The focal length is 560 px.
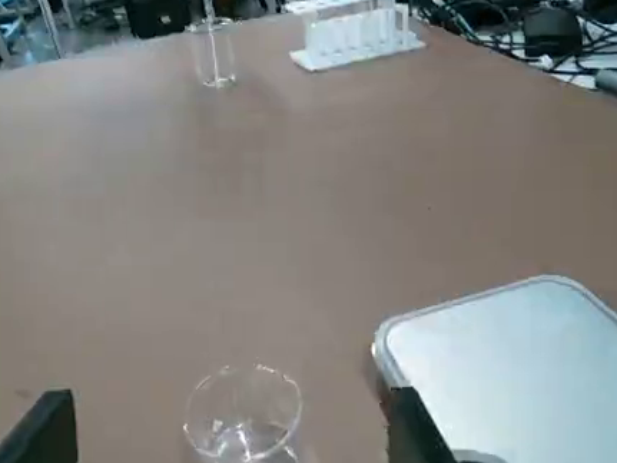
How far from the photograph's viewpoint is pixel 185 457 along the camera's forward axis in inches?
13.13

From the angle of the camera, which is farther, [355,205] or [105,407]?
[355,205]

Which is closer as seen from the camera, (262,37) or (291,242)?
(291,242)

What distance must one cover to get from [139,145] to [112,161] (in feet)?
0.17

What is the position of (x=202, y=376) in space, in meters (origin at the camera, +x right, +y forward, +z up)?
(-0.074, 0.386, -0.100)

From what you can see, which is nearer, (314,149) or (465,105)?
(314,149)

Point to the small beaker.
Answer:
[246,449]

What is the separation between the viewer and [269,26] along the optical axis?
1.24 m

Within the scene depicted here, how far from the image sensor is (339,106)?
30.68 inches

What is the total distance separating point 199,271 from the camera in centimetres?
48.6

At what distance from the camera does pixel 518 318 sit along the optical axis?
352 millimetres

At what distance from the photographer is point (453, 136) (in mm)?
663

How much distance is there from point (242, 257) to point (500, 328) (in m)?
0.23

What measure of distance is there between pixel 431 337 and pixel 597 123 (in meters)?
0.44

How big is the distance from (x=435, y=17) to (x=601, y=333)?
0.89 metres

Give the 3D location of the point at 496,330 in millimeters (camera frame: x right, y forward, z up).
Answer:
(112, 347, -59)

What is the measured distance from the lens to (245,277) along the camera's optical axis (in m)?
0.47

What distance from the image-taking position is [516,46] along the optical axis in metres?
0.92
